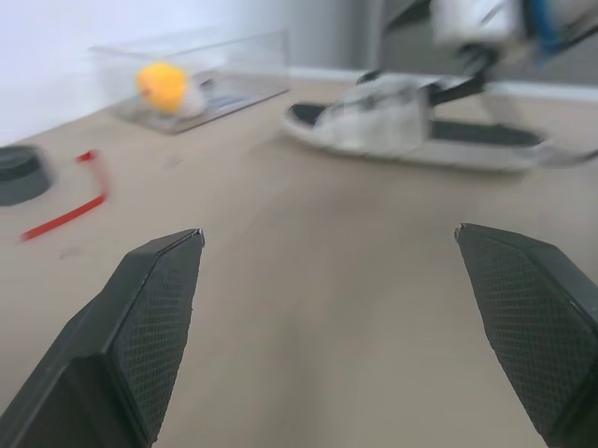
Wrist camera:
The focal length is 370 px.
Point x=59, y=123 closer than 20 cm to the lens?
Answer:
no
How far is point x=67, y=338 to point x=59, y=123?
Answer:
around 58.0 cm
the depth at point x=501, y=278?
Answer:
around 8.1 cm
